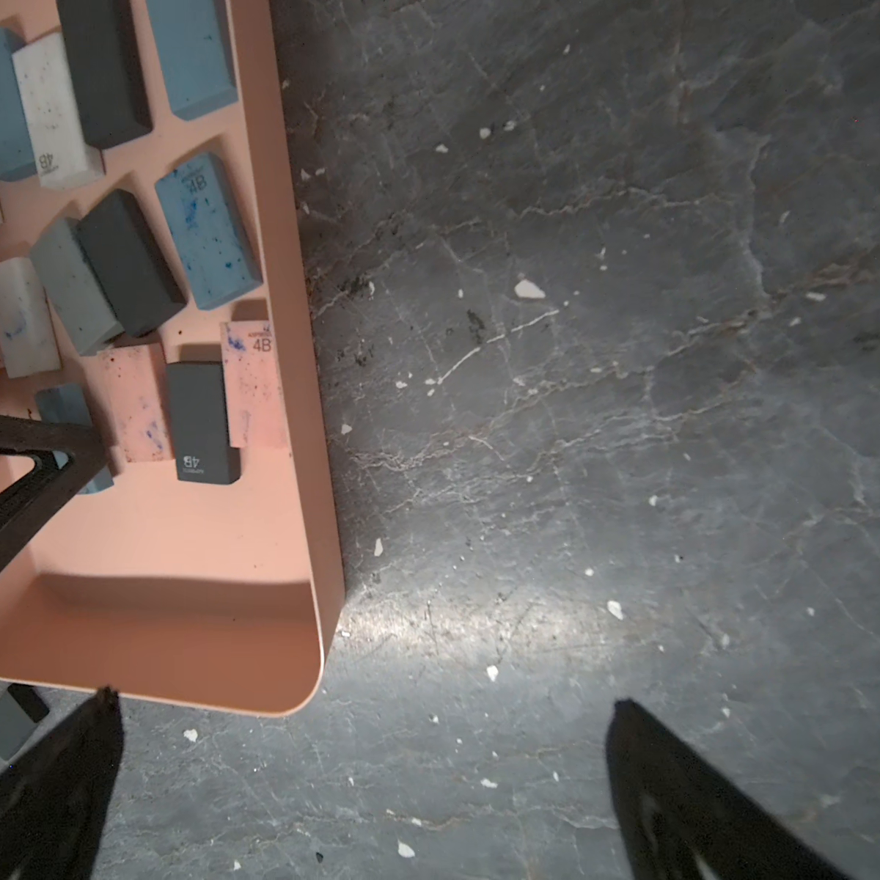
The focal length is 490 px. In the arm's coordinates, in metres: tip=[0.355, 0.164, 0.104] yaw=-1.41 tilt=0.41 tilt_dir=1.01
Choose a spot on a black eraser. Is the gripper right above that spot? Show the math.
Black eraser: pixel (124, 254)
Going straight down, the gripper lands at: (453, 536)
Offset right in the image ≈ -0.125 m
Offset up in the image ≈ 0.096 m
Image right, in the arm's axes = (cos(yaw), sin(yaw)) = (cos(-1.41), sin(-1.41)) = (0.160, -0.987)
Image up, in the arm's axes = (-sin(yaw), cos(yaw)) = (0.987, 0.160)
Move = offset right * image right + offset up * image up = -0.125 * (0.160, -0.987) + 0.096 * (0.987, 0.160) = (0.075, 0.139) m
Goal = tip + move = (0.355, 0.164) + (0.075, 0.139) = (0.430, 0.303) m
Distance to move = sqrt(0.075^2 + 0.139^2) = 0.158 m
Lined up (within 0.02 m)? 0.158 >= 0.02, so no
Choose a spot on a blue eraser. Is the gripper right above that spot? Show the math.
Blue eraser: pixel (197, 196)
Going straight down, the gripper lands at: (453, 536)
Offset right in the image ≈ -0.092 m
Offset up in the image ≈ 0.113 m
Image right, in the arm's axes = (cos(yaw), sin(yaw)) = (cos(-1.41), sin(-1.41)) = (0.160, -0.987)
Image up, in the arm's axes = (-sin(yaw), cos(yaw)) = (0.987, 0.160)
Move = offset right * image right + offset up * image up = -0.092 * (0.160, -0.987) + 0.113 * (0.987, 0.160) = (0.097, 0.109) m
Goal = tip + move = (0.355, 0.164) + (0.097, 0.109) = (0.452, 0.273) m
Distance to move = sqrt(0.097^2 + 0.109^2) = 0.146 m
Lined up (within 0.02 m)? 0.146 >= 0.02, so no
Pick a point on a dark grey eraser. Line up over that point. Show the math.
Dark grey eraser: pixel (99, 31)
Going straight down, the gripper lands at: (453, 536)
Offset right in the image ≈ -0.128 m
Offset up in the image ≈ 0.167 m
Image right, in the arm's axes = (cos(yaw), sin(yaw)) = (cos(-1.41), sin(-1.41)) = (0.160, -0.987)
Image up, in the arm's axes = (-sin(yaw), cos(yaw)) = (0.987, 0.160)
Move = offset right * image right + offset up * image up = -0.128 * (0.160, -0.987) + 0.167 * (0.987, 0.160) = (0.144, 0.153) m
Goal = tip + move = (0.355, 0.164) + (0.144, 0.153) = (0.499, 0.317) m
Distance to move = sqrt(0.144^2 + 0.153^2) = 0.210 m
Lined up already (within 0.02 m)? 0.210 >= 0.02, so no
